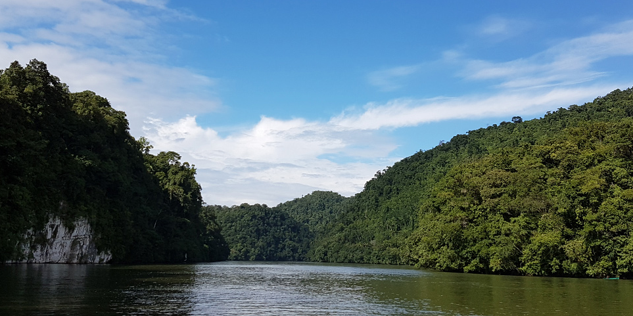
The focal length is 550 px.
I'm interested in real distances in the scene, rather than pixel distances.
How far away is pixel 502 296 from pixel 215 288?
2121 centimetres

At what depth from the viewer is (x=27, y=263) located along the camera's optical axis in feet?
250

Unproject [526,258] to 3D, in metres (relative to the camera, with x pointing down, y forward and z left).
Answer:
(12.71, 70.28, -26.63)

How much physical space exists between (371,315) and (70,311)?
45.4ft

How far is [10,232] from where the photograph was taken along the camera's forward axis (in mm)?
69678

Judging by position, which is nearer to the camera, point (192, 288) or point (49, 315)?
point (49, 315)

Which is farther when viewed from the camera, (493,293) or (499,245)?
(499,245)

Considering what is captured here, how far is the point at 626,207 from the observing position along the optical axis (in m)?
62.8

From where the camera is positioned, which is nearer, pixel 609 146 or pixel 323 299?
pixel 323 299

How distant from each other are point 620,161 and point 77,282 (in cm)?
6338

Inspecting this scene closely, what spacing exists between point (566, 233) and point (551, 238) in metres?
3.21

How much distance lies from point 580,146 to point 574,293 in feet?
149

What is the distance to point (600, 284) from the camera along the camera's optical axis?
1994 inches

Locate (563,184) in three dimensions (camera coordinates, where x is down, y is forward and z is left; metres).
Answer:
(3.40, 72.04, -32.15)

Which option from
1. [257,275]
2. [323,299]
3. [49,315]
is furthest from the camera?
[257,275]

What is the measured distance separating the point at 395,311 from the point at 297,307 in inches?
211

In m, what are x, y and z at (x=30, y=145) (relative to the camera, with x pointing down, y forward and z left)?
(-1.68, 73.40, 37.96)

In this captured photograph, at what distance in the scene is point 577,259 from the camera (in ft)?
216

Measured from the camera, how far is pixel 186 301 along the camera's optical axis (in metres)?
31.4

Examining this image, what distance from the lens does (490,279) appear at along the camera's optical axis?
2333 inches

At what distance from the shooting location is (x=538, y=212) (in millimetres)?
75114

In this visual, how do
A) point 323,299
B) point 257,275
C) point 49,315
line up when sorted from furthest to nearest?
point 257,275, point 323,299, point 49,315

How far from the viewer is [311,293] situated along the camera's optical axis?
39.7 meters
